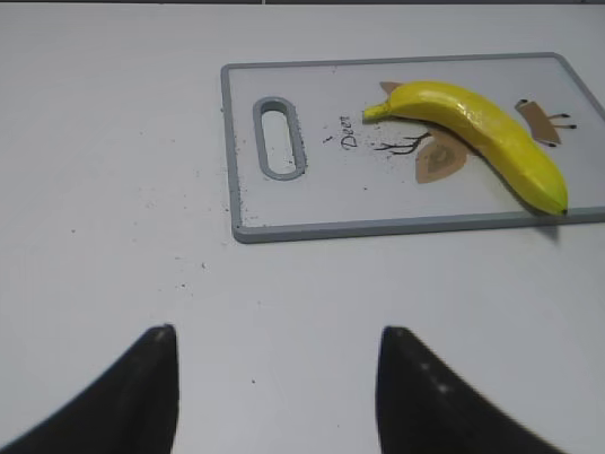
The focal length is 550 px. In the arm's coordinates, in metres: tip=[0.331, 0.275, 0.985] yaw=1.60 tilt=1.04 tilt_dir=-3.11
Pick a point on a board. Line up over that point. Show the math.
Board: at (244, 158)
Spot straight below the gripper: below the image
Error right in the image ≈ -0.025 m
Error up in the image ≈ 0.289 m
Image right, in the arm's axes = (cos(yaw), sin(yaw)) = (cos(1.60), sin(1.60)) = (-0.029, 1.000)
Image up, in the arm's axes = (-sin(yaw), cos(yaw)) = (-1.000, -0.029)
Move = error right × image right + error up × image up = -0.025 × (-0.029, 1.000) + 0.289 × (-1.000, -0.029) = (-0.288, -0.033) m
New position = tip + move = (0.331, 0.275) + (-0.288, -0.033) = (0.043, 0.242) m
Length of the move = √((-0.288)² + (-0.033)²) = 0.290 m
Already lined up (within 0.02 m)? 0.290 ≥ 0.02, so no
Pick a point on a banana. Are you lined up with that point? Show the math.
Banana: at (480, 134)
Spot straight below the gripper: below the image
Error right in the image ≈ 0.177 m
Error up in the image ≈ 0.306 m
Image right, in the arm's axes = (cos(yaw), sin(yaw)) = (cos(1.60), sin(1.60)) = (-0.029, 1.000)
Image up, in the arm's axes = (-sin(yaw), cos(yaw)) = (-1.000, -0.029)
Move = error right × image right + error up × image up = 0.177 × (-0.029, 1.000) + 0.306 × (-1.000, -0.029) = (-0.311, 0.168) m
New position = tip + move = (0.331, 0.275) + (-0.311, 0.168) = (0.020, 0.443) m
Length of the move = √((-0.311)² + 0.168²) = 0.353 m
Lined up (within 0.02 m)? 0.353 ≥ 0.02, so no
